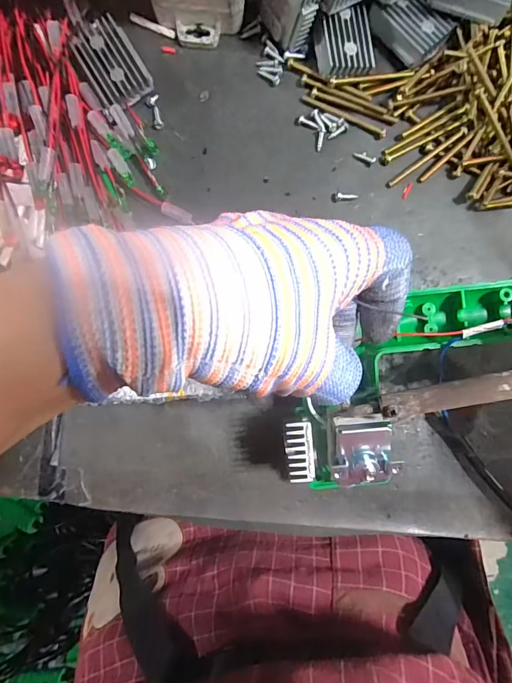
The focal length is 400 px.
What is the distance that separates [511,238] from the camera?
0.263m

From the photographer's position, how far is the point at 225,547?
331 millimetres

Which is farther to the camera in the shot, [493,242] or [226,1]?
[493,242]

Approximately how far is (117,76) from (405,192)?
188mm

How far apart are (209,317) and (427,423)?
19.6cm

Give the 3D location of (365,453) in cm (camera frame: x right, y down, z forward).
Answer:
(5.6, 5.7, 20.4)

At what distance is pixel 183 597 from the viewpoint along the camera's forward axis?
0.301 meters

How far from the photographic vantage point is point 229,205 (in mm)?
254

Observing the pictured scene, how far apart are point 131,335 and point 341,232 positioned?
3.26 inches

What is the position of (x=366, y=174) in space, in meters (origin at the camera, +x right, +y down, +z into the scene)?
(0.071, -0.107, 0.259)

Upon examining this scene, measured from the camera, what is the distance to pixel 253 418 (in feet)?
0.819

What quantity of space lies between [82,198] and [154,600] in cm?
29.0

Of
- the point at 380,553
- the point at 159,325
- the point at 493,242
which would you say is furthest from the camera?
the point at 380,553

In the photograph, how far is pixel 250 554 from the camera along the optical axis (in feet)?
1.038

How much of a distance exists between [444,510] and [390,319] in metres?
0.145

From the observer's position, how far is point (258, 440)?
0.818ft

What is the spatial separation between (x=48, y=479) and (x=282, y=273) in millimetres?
209

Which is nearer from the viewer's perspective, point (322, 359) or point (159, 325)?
point (159, 325)

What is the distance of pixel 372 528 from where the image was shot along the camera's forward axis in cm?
24.8

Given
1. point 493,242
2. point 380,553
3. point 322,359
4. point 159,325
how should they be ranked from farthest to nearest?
point 380,553, point 493,242, point 322,359, point 159,325

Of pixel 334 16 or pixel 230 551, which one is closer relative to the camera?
pixel 334 16

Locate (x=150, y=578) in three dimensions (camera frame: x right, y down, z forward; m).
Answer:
(-0.087, 0.198, 0.331)

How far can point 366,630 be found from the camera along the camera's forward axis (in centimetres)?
26.6
